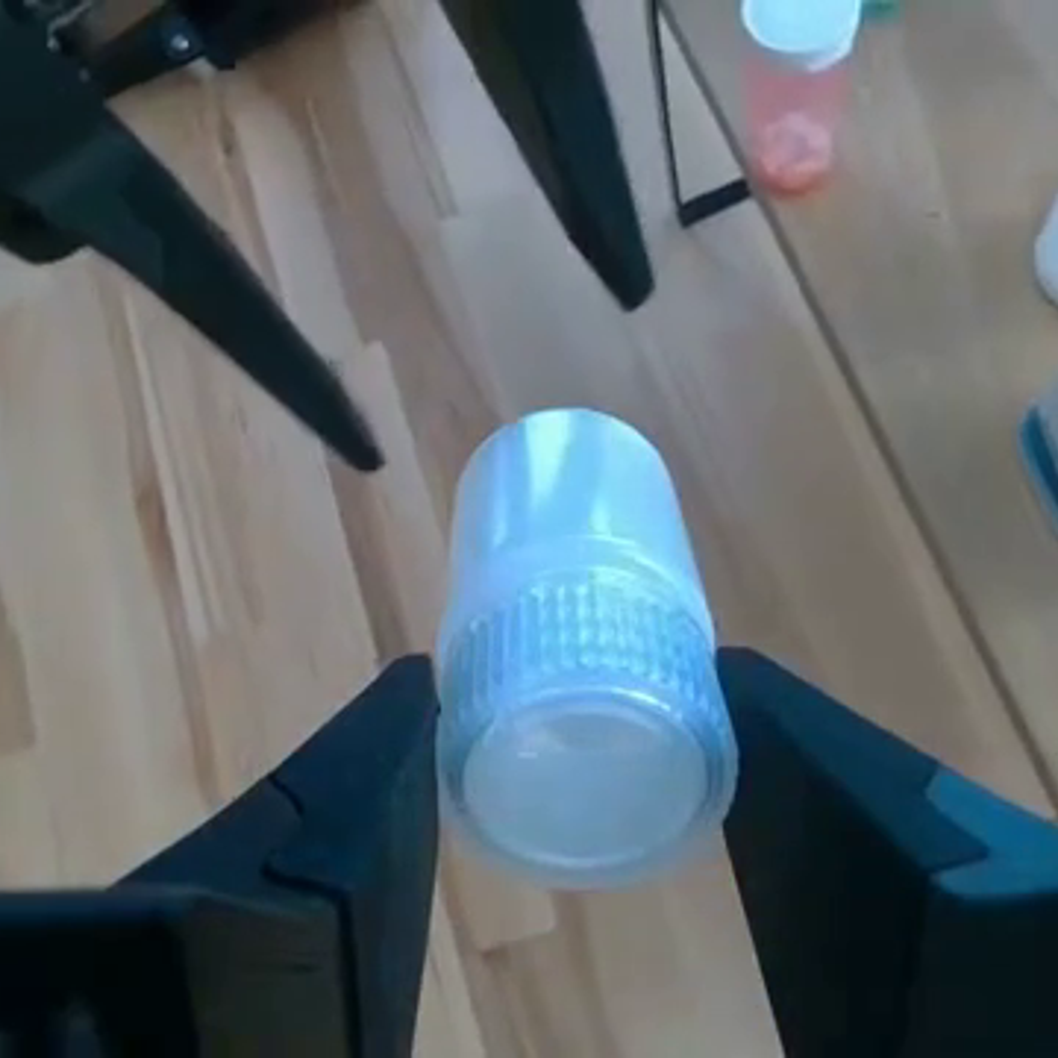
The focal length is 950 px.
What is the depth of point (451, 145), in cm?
48.2
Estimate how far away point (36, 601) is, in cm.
48.2
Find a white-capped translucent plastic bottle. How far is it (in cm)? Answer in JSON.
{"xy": [583, 733], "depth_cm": 9.0}
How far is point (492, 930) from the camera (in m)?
0.387
